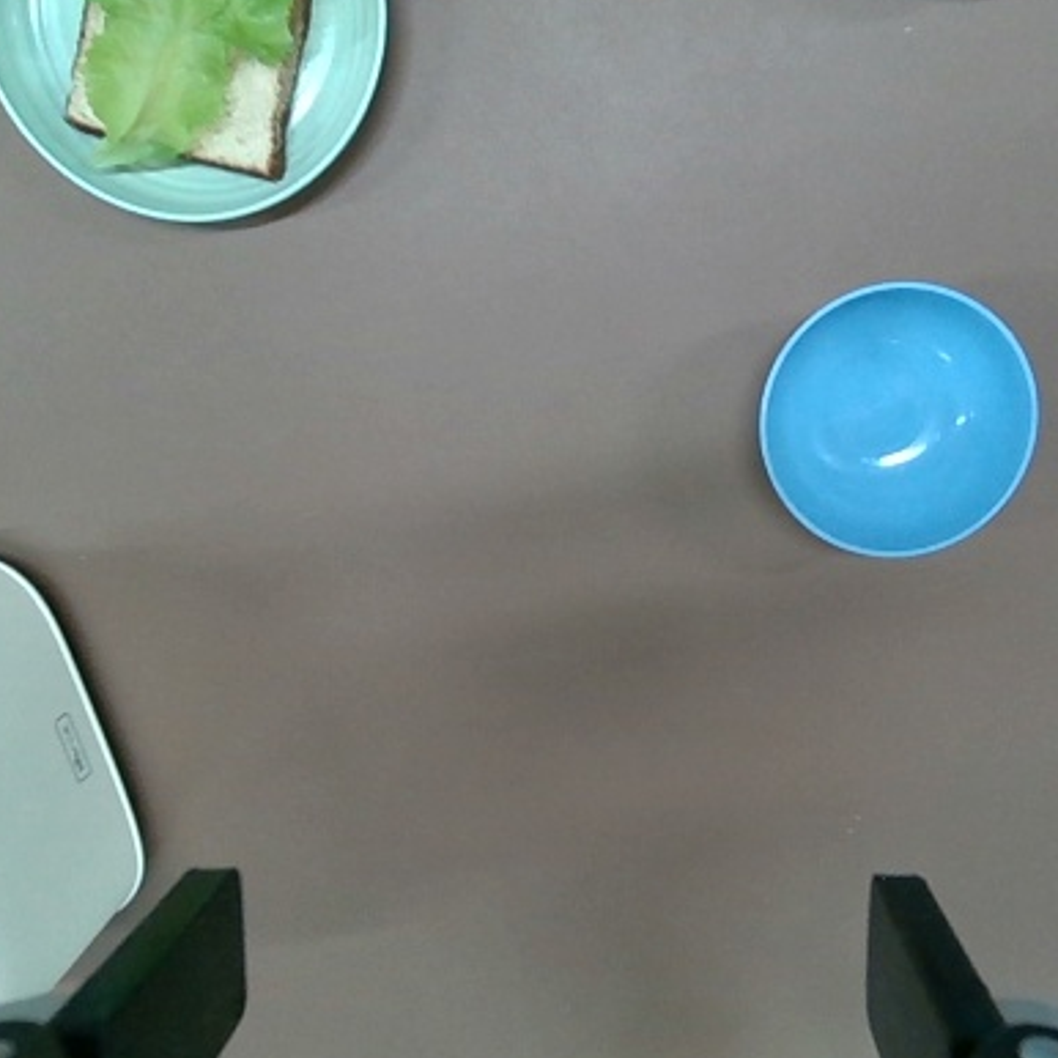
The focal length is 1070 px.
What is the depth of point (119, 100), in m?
0.50
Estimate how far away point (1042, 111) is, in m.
0.52
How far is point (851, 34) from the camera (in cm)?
51.8
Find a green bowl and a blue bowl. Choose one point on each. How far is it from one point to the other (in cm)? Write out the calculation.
Green bowl: pixel (26, 12), depth ≈ 51.3 cm
Blue bowl: pixel (903, 401), depth ≈ 54.9 cm
Offset in the image plane ≈ 47.4 cm
Depth offset = 54.9 - 51.3 = 3.6 cm
Total distance = √(offset in the image plane² + depth offset²) = √(47.4² + 3.6²) = 47.5 cm
